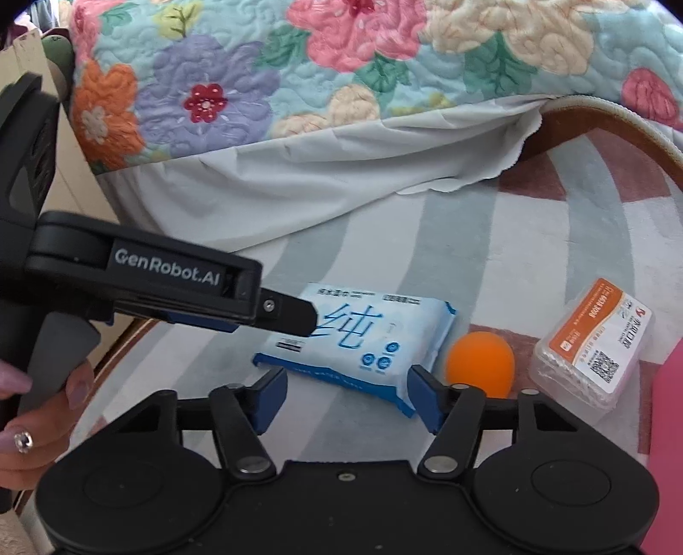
**Question:** Taking the spot at pixel <287, 482> as the closer one, how much farther is the spot at pixel <218, 401>? (Unit: centimetres) A rough figure will do. Tell me briefly.
**Answer:** 3cm farther.

**Question:** is the pack seen at <363, 337> closer than 40cm to the camera
**Answer:** Yes.

**Question:** How far apart are the orange label seen at <593, 342> and the orange sponge ball seen at <480, 363> in real space, point to point? (Unit: centimetres) A rough figure will do. Tell me briefly.
**Answer:** roughly 7cm

**Question:** Tell me how far into the scene the spot at pixel <485, 83> sits, measured from the camera. (Unit: centimetres) A rough figure will do. Tell me briefly.
**Answer:** Roughly 18cm from the viewpoint.

**Question:** Could you estimate how much farther the spot at pixel <277, 351> is from the camera than the orange sponge ball seen at <480, 363>? (Unit: centimetres) A rough figure will do. Tell me briefly.
**Answer:** The spot at pixel <277, 351> is 6cm farther back.

**Question:** how far is the pack seen at <363, 337> from the spot at pixel <360, 107> in real life
(Unit: centimetres) A rough figure will do. Tell me briefly.
**Answer:** roughly 20cm

**Question:** Which one is farther, camera-wise: the spot at pixel <430, 270> or the orange label seen at <593, 342>? Tell me briefly.
**Answer:** The spot at pixel <430, 270> is the farther one.

